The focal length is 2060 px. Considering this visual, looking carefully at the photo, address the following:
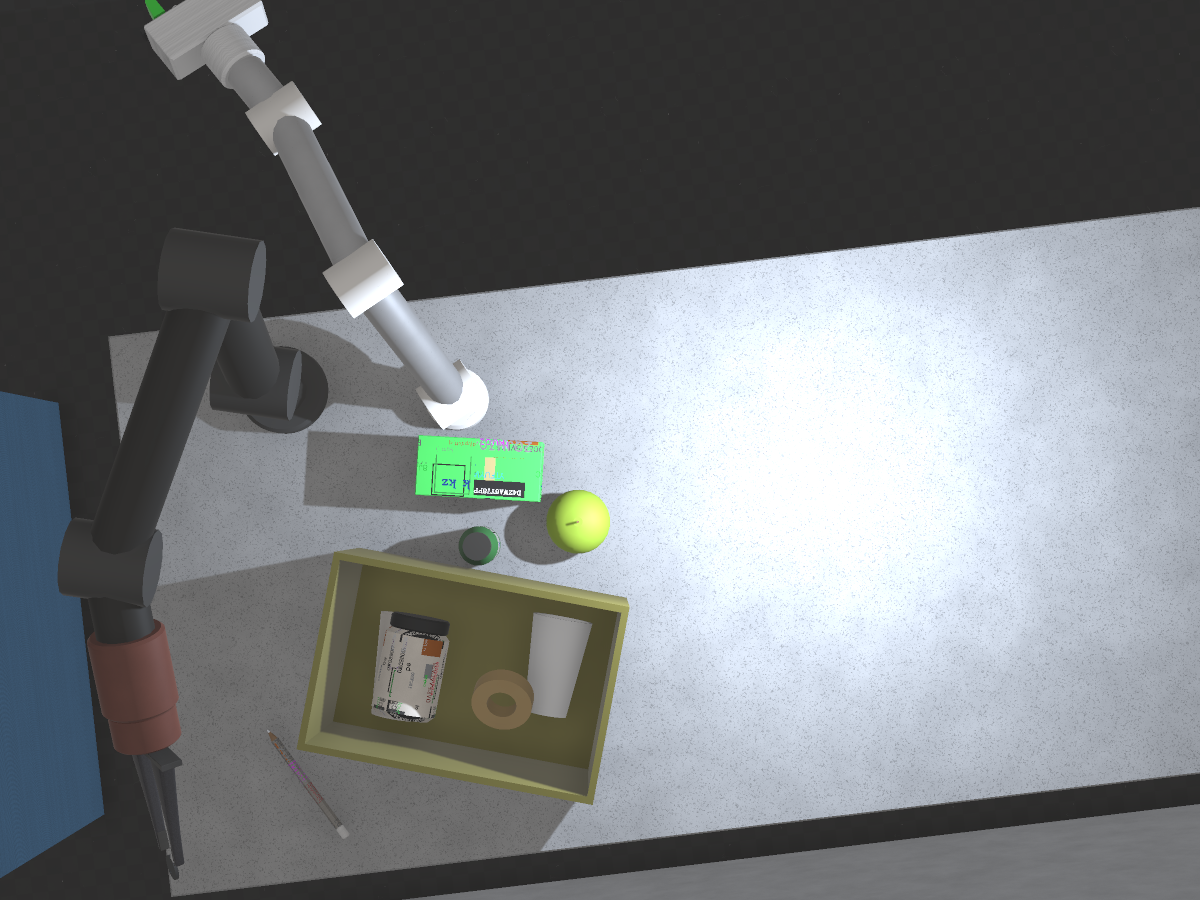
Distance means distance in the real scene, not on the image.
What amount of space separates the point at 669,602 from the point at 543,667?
164mm

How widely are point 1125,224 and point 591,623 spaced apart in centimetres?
73.9

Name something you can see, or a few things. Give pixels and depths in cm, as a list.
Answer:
- cup (555, 661): 221.0 cm

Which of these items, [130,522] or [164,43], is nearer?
[130,522]

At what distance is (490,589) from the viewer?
2.273 m

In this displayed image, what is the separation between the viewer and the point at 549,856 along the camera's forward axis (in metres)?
3.190

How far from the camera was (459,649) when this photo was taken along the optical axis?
2271 mm

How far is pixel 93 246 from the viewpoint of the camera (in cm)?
321.7

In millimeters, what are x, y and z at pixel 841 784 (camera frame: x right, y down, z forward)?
(266, 368, 2269)

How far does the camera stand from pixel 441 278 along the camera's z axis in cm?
321.6

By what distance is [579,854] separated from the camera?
3190 mm

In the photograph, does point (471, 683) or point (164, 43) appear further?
point (471, 683)

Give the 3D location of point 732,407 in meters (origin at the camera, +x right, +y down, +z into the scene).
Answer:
(0.147, -0.047, 2.282)

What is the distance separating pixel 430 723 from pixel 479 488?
0.901ft

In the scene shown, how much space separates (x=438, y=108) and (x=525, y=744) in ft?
4.252

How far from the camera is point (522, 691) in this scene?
7.175 ft

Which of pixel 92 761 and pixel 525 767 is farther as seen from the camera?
pixel 92 761

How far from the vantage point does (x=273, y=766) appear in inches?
89.37
